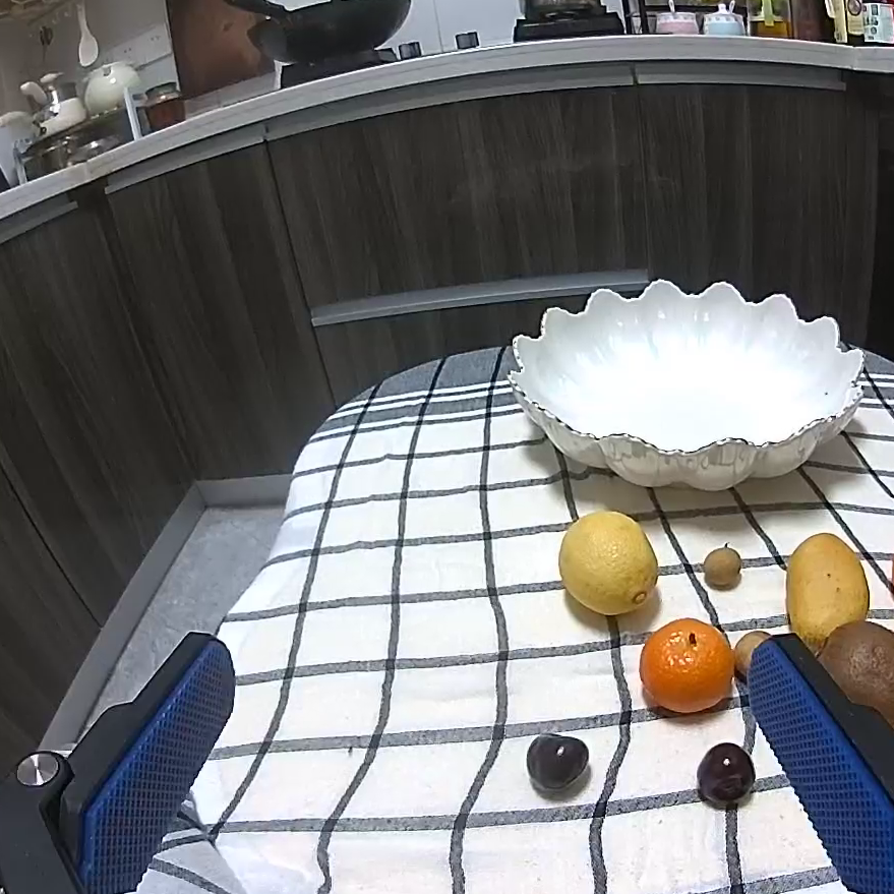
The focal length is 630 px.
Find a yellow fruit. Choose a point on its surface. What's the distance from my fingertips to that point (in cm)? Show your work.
Where the fingertips would meet: pixel (489, 624), depth ~ 13.1 cm
Yellow fruit: pixel (608, 560), depth ~ 32.5 cm
Ahead = object depth - fingertip depth = 32.5 - 13.1 = 19.4 cm
Right of the fingertips ~ 6.3 cm
Down from the fingertips ~ 1.8 cm
Distance = sqrt(ahead**2 + right**2 + down**2) = sqrt(19.4**2 + 6.3**2 + 1.8**2) = 20.5 cm
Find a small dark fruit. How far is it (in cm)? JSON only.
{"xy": [727, 776], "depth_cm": 23.1}
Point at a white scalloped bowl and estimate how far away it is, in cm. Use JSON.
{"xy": [664, 386], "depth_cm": 54.7}
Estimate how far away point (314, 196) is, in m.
0.93
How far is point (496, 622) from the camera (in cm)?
35.7
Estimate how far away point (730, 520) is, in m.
0.40
